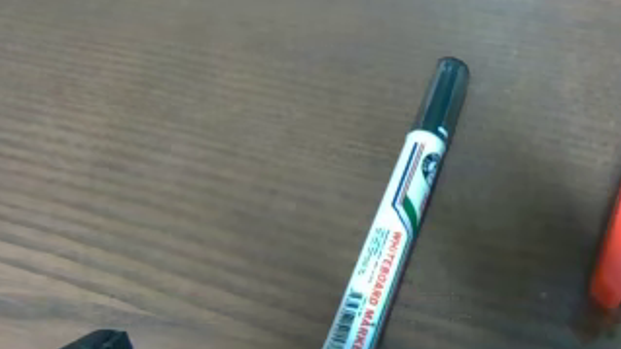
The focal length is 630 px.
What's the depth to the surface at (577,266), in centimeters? Maybe 21cm.
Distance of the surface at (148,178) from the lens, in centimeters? Close to 26cm.
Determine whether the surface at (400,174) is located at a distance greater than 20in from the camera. no
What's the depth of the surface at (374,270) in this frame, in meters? It's 0.21m away.
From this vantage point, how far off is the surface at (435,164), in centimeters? Close to 23cm.
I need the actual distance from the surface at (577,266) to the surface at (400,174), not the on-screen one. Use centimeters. roughly 7cm
